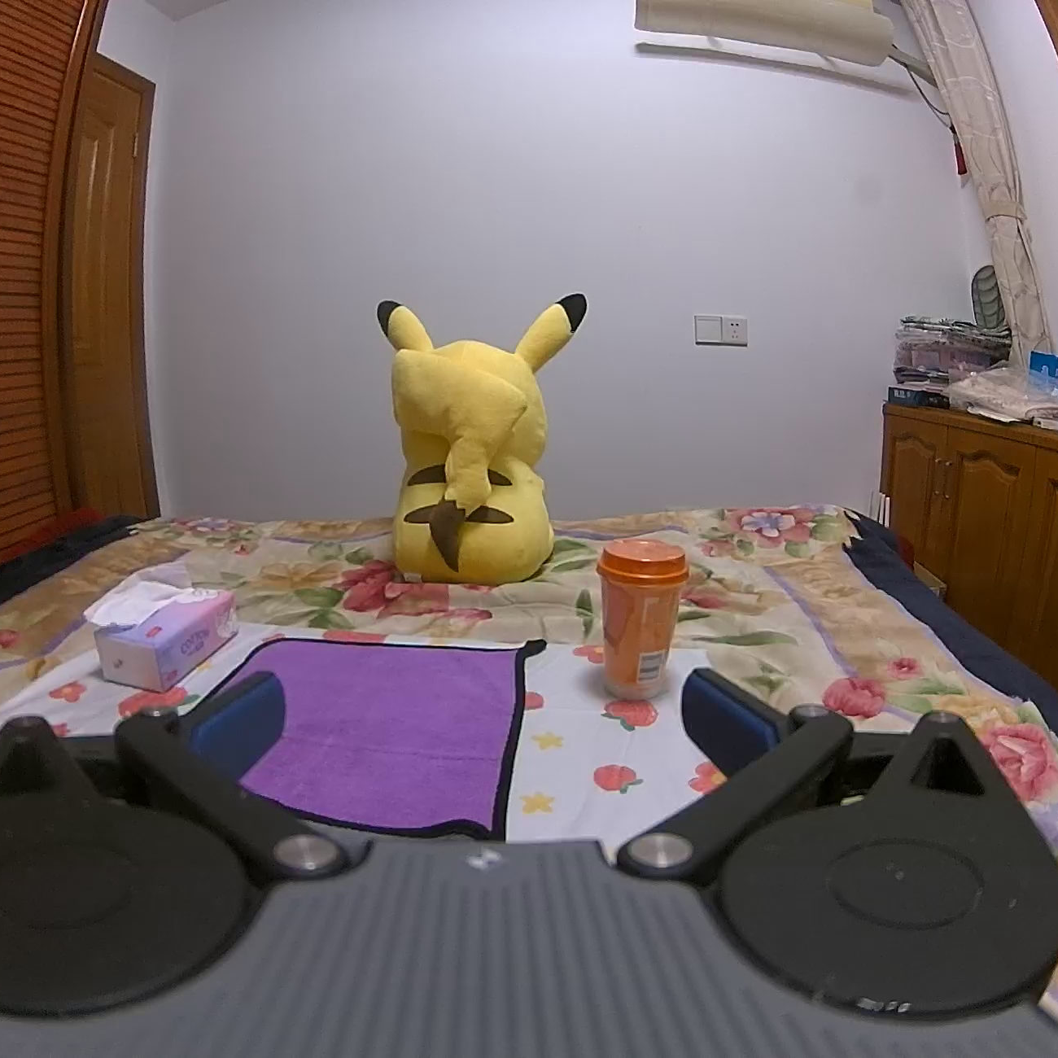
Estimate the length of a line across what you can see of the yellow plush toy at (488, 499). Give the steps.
Actual span ≈ 35.4 cm
Edges: (483, 344), (492, 584)
Span in the image = √((492 - 483)² + (584 - 344)²) = 240 px
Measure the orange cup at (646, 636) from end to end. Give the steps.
Actual span ≈ 14.6 cm
Edges: (641, 538), (650, 697)
Span in the image = √((650 - 641)² + (697 - 538)²) = 159 px
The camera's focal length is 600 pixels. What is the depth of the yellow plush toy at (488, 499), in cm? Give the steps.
Depth = focal length · actual span / span in the image = 600 · 35.4 / 240 = 88.5 cm
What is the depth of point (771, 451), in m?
1.761
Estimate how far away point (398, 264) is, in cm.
174.3
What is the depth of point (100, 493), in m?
1.704
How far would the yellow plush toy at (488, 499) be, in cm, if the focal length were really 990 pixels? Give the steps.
Depth = focal length · actual span / span in the image = 990 · 35.4 / 240 = 146.0 cm
